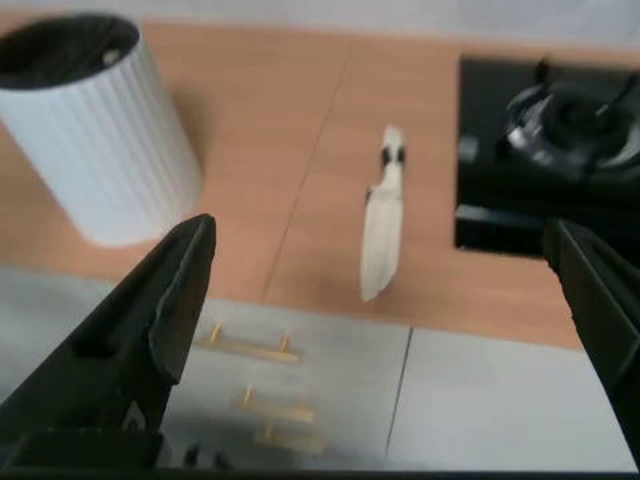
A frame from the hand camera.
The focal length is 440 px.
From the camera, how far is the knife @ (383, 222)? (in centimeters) I'd estimate 51.5 centimeters.
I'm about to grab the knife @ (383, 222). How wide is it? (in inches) About 1.7 inches.
